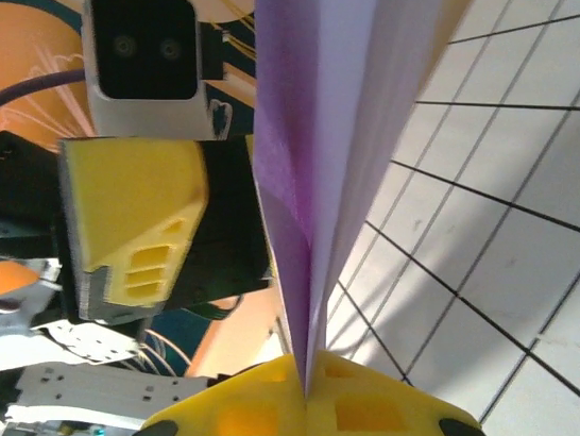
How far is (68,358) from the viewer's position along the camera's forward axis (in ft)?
0.985

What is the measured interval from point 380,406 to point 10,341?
1.074ft

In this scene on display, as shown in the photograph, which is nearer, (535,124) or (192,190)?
(192,190)

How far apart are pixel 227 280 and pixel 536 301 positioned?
0.272 meters

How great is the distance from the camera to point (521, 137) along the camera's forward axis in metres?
0.419

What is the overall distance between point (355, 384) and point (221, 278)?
0.107 metres

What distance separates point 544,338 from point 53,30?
2.292 ft

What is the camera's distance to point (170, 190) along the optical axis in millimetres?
100

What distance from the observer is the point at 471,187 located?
45.6 cm

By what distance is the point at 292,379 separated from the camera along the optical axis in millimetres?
77

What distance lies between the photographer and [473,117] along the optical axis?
50.7cm

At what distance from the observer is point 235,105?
2.272 feet

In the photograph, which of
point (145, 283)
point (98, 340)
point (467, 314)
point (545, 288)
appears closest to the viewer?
point (145, 283)

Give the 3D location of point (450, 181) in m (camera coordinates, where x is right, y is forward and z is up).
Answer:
(0.191, 0.495, 0.043)

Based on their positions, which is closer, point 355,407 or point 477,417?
point 355,407

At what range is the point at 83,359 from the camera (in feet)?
0.965

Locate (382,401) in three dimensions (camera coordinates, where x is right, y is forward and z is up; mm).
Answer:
(16, 70, -31)
